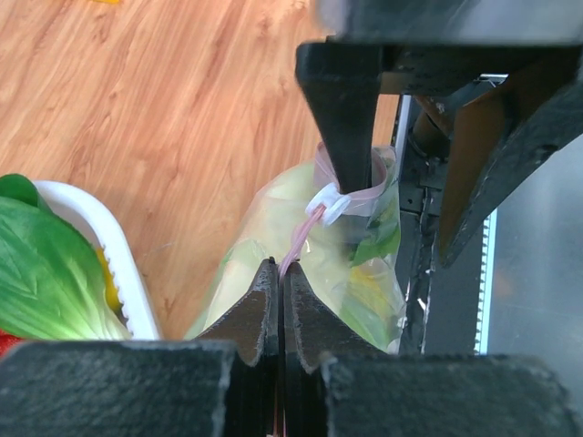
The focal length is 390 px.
In terms of distance to the camera, which is greater: the surface at <473, 276> or the surface at <74, 245>?
(A) the surface at <74, 245>
(B) the surface at <473, 276>
B

Would the surface at <423, 84> be farther from the viewpoint than the surface at <109, 177>?
(A) No
(B) Yes
A

What is the depth value of the surface at <456, 312>?
(A) 270 millimeters
(B) 426 millimeters
B

Depth reading at the surface at <196, 78>?
(A) 225 millimeters
(B) 527 millimeters
(C) 808 millimeters
(D) 344 millimeters
B

So how far away from us is the surface at <570, 164> in this picture?
(A) 723 millimeters
(B) 485 millimeters
(C) 325 millimeters
B

